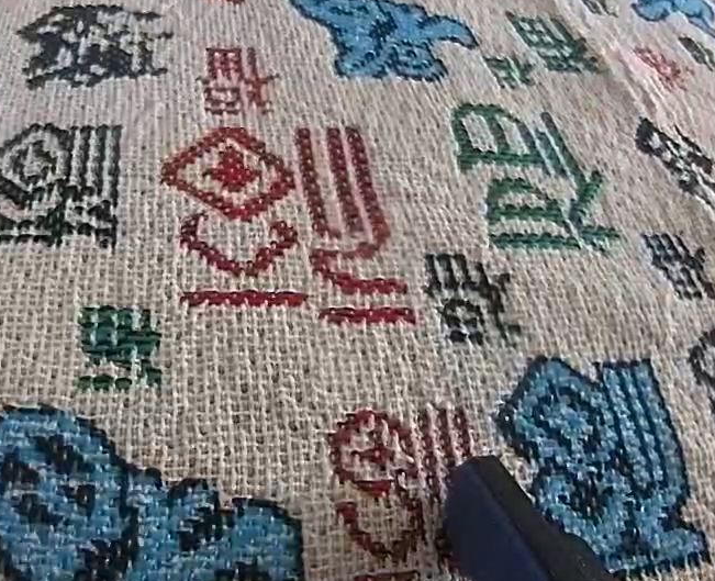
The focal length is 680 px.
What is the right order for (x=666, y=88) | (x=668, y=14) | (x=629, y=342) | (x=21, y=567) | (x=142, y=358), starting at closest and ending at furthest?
(x=21, y=567), (x=142, y=358), (x=629, y=342), (x=666, y=88), (x=668, y=14)

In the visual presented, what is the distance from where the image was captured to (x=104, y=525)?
10.5cm

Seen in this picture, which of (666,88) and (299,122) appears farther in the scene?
(666,88)

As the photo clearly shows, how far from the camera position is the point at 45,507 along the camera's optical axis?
4.08 inches

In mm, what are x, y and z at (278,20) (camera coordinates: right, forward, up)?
(-22, 205, 86)

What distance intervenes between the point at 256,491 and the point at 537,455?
0.057 m

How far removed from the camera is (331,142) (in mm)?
173

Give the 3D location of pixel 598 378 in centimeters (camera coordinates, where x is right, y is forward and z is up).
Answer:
(5.5, 14.6, -1.9)

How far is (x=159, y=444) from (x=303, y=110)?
0.101 meters

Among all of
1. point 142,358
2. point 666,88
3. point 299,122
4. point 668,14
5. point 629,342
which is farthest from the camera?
point 668,14

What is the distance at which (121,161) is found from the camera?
0.154 meters

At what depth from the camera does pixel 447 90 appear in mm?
196

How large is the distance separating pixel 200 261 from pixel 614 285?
0.330ft

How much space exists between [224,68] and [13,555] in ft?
0.464

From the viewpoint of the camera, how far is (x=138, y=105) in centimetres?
16.7

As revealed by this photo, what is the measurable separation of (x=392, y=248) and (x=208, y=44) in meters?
0.089

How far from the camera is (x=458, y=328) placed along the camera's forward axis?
0.477ft

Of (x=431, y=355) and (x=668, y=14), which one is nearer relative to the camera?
(x=431, y=355)

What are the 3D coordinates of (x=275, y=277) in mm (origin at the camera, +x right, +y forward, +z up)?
(-17, 143, 3)

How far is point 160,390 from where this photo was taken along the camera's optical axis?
0.400ft

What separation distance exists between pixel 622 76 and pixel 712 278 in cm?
8.5

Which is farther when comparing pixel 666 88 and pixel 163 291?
pixel 666 88

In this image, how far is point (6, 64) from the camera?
0.170 m
